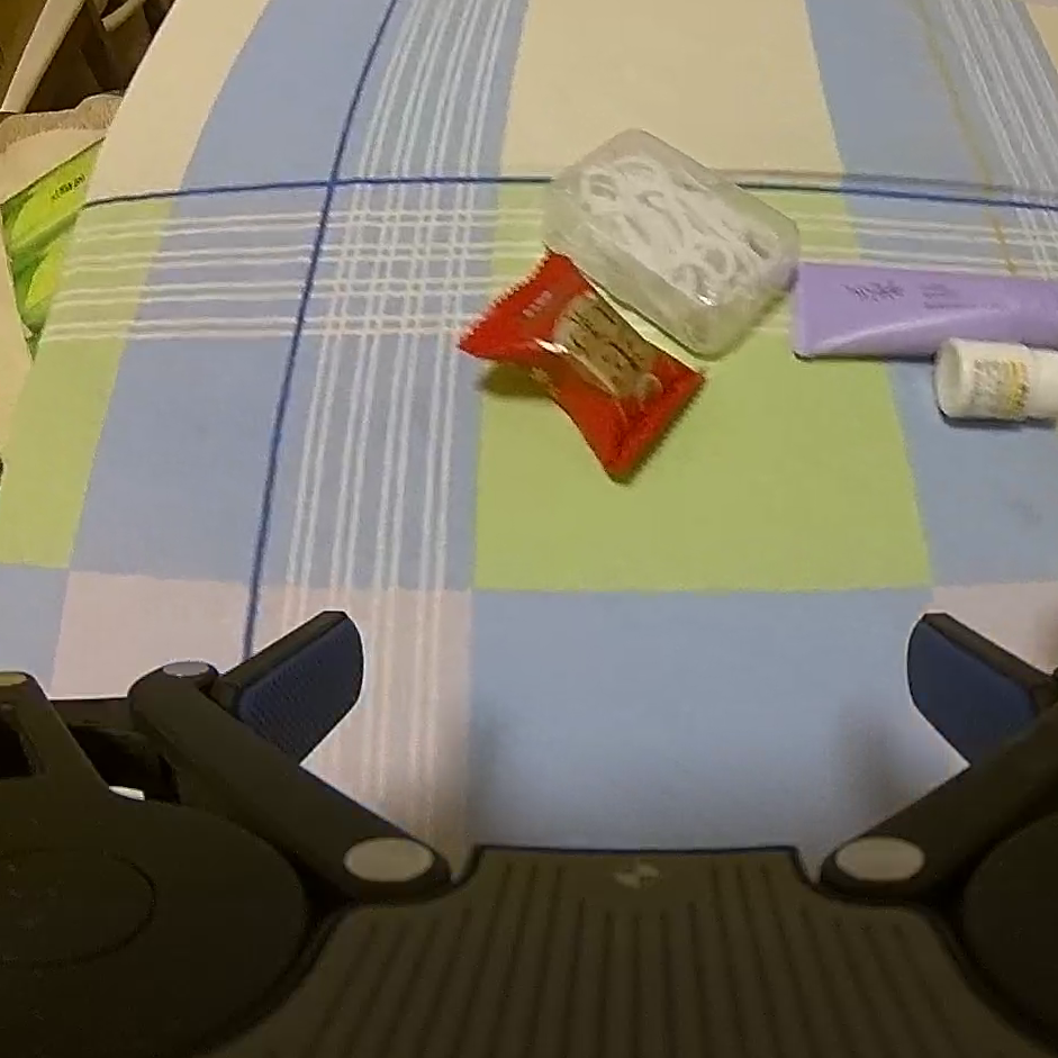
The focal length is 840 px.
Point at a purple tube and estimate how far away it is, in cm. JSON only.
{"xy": [848, 309], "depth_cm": 29.8}
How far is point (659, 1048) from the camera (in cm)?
4.2
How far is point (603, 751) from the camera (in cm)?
22.9
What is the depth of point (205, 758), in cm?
7.3
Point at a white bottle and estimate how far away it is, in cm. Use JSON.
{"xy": [979, 380], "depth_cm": 27.1}
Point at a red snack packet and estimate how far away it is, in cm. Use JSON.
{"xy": [616, 386], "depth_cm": 26.1}
